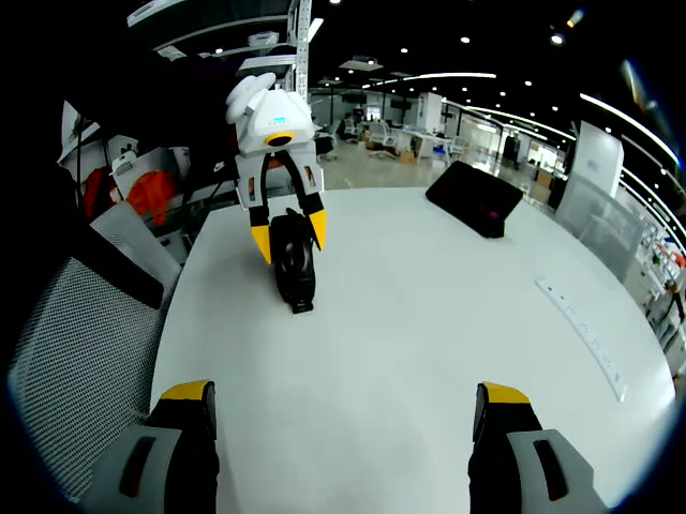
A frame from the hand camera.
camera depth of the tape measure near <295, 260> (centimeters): 23.6
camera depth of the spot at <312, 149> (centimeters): 22.7
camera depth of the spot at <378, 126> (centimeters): 405.1
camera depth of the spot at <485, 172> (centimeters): 43.5
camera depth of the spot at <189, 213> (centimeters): 122.3
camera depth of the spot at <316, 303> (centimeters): 26.1
